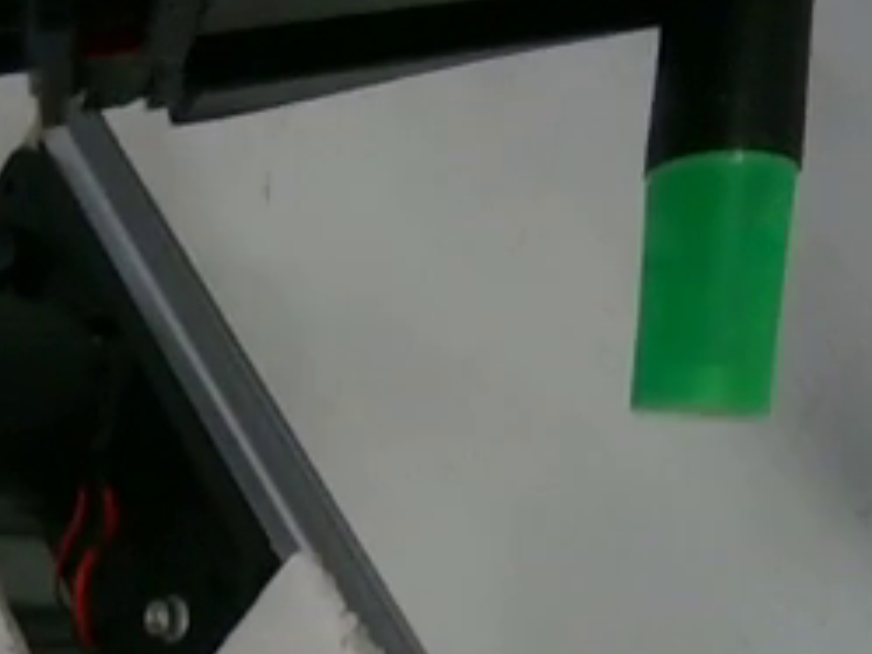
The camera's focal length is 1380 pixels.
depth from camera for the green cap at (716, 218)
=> roughly 177 mm
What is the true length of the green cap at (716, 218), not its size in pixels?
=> roughly 34 mm
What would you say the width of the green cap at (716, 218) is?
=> roughly 19 mm
